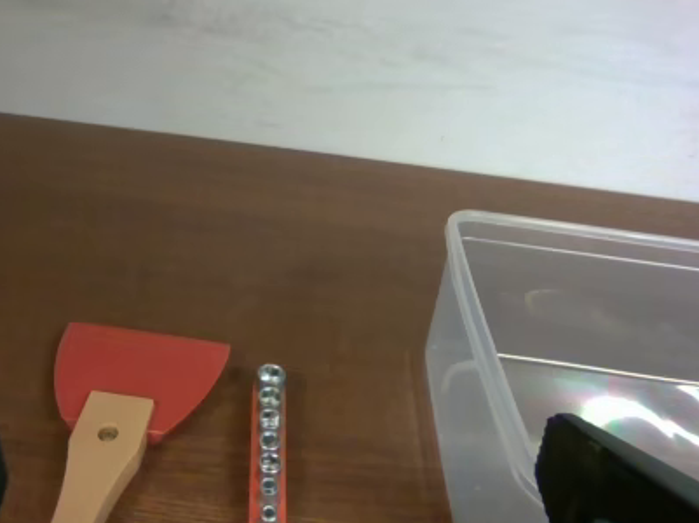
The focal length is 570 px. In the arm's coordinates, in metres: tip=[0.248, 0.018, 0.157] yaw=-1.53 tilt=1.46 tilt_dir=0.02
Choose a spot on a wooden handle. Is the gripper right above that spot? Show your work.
Wooden handle: pixel (108, 434)
Where the gripper would land: below the image
Gap right in the image ≈ -0.063 m
Gap up in the image ≈ 0.121 m
Image right, in the arm's axes = (cos(yaw), sin(yaw)) = (cos(-1.53), sin(-1.53)) = (0.041, -0.999)
Image up, in the arm's axes = (-sin(yaw), cos(yaw)) = (0.999, 0.041)
Move = gap right × image right + gap up × image up = -0.063 × (0.041, -0.999) + 0.121 × (0.999, 0.041) = (0.118, 0.068) m
Target = tip + move = (0.248, 0.018) + (0.118, 0.068) = (0.366, 0.086) m
Length of the move = √(0.118² + 0.068²) = 0.136 m
Lined up (within 0.02 m)? 0.136 ≥ 0.02, so no
